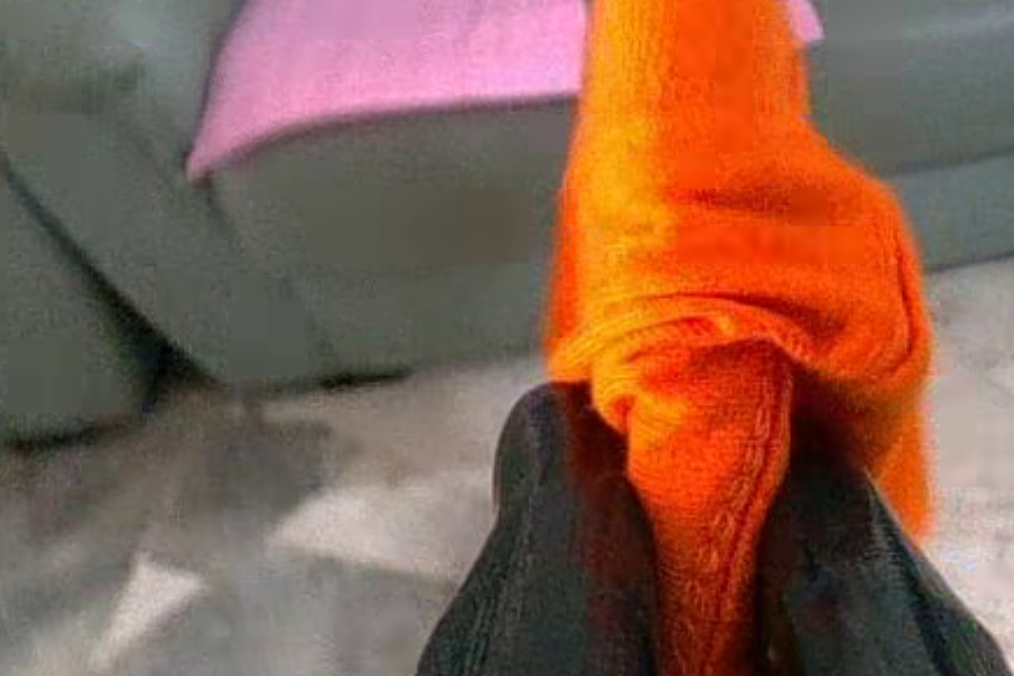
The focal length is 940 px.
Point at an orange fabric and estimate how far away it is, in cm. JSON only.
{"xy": [735, 280], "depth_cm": 7.3}
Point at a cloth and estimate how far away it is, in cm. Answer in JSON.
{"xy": [455, 12], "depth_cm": 95.2}
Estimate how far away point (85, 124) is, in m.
0.899
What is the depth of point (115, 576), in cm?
107.7
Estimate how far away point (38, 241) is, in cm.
99.8
